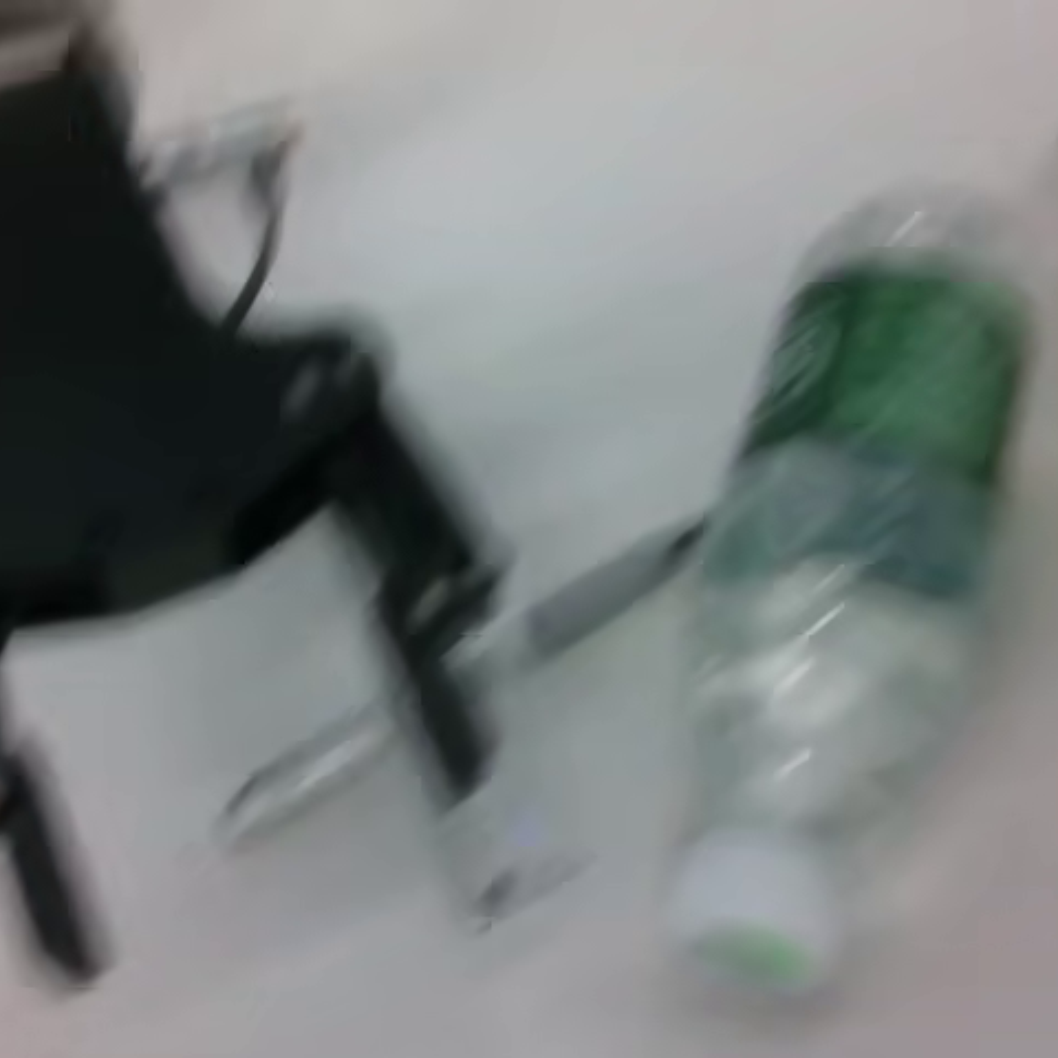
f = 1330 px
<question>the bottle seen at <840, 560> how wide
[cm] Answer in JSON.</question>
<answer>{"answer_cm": 5.6}</answer>
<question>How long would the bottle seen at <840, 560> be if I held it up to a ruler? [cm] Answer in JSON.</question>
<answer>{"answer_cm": 17.6}</answer>
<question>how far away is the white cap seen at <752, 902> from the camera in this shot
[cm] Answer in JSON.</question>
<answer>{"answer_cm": 23.8}</answer>
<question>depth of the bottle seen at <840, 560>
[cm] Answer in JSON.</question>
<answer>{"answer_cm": 26.0}</answer>
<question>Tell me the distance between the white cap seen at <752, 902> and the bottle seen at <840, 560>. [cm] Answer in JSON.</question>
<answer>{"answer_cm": 6.8}</answer>
